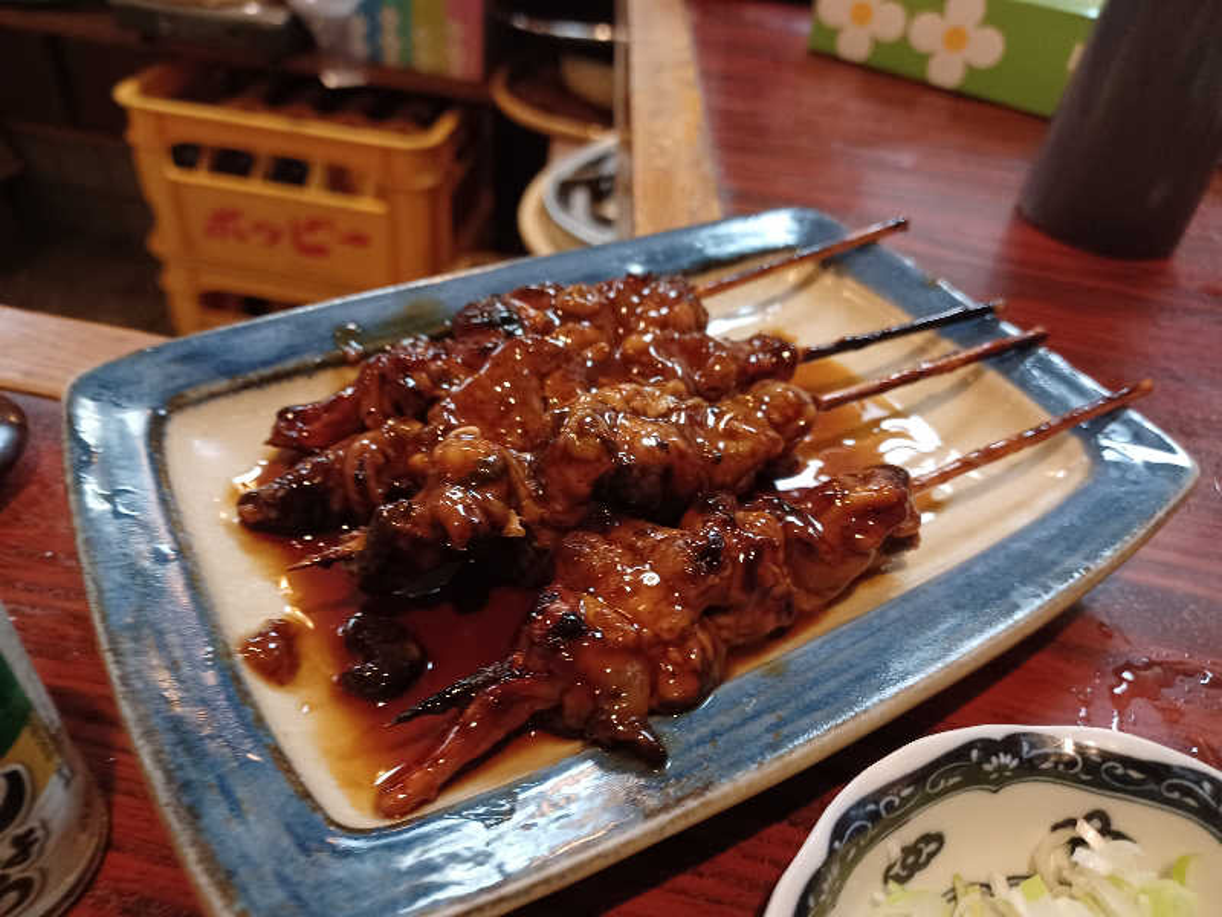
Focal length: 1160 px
* **the bamboo skewer stick at column 1031, row 437 distance from viewpoint:** 9.4 in
* **the glazed yakitori piece at column 678, row 609 distance from viewpoint:** 7.7 in
* **point column 194, row 618 depth (from camera):** 7.5 in
* **the glazed yakitori piece at column 678, row 609 to the bamboo skewer stick at column 1031, row 437 dist:** 3.6 in
